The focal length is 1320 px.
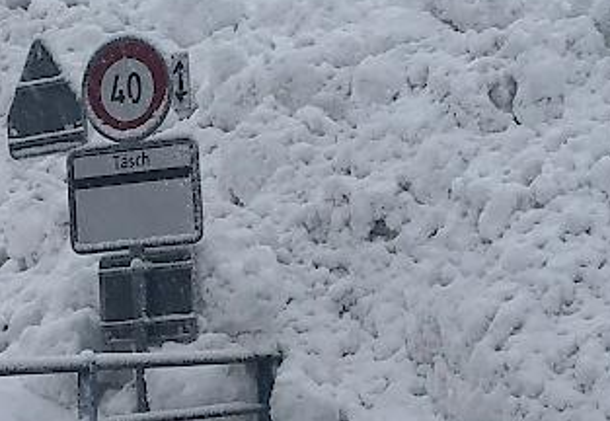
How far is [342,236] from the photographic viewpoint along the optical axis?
8063mm

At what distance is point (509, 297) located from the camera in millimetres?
7092

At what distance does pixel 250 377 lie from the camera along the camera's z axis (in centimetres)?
728

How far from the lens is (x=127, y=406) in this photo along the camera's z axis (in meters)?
7.15

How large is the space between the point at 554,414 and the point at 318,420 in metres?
1.26

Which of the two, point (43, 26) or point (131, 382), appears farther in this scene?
point (43, 26)

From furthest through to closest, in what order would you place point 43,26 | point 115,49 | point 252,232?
point 43,26
point 252,232
point 115,49

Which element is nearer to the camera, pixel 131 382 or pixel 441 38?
pixel 131 382

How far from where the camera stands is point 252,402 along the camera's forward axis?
718 centimetres

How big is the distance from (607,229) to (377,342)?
1448 mm

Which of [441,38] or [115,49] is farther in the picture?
[441,38]

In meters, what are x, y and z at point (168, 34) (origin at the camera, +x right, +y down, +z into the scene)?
(-1.11, -1.45, 10.97)

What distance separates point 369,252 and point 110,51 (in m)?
2.07

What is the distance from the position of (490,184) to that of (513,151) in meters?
0.41

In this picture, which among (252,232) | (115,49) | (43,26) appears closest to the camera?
(115,49)

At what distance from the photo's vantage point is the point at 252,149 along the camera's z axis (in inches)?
337

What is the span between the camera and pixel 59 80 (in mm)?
7208

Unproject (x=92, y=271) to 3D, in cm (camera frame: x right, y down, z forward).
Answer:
(-122, 35, 778)

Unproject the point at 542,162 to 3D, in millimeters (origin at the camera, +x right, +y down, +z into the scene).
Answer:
(1407, -283, 7736)

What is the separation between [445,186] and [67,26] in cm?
450

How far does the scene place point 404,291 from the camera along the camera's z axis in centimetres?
760

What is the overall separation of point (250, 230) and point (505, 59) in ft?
6.82

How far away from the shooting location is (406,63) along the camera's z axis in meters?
8.95
